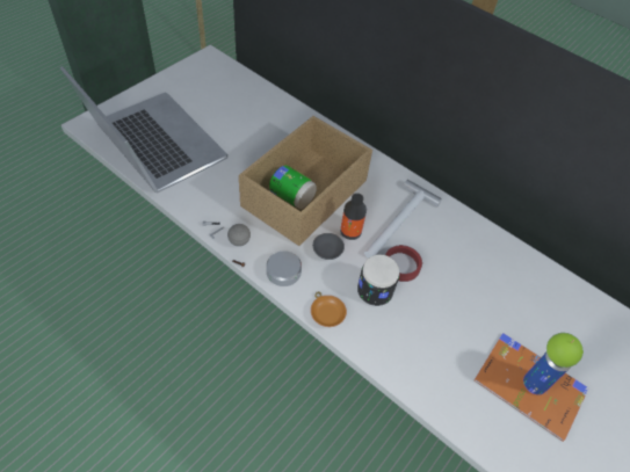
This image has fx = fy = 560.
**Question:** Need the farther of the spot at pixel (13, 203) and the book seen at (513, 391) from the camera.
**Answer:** the spot at pixel (13, 203)

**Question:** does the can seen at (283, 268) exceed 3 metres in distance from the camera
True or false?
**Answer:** False.

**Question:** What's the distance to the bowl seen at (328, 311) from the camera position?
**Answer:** Depth: 1.29 metres.

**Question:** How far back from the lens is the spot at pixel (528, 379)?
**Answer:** I'd estimate 1.18 metres.

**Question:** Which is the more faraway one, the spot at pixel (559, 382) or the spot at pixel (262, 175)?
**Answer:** The spot at pixel (262, 175) is further away.

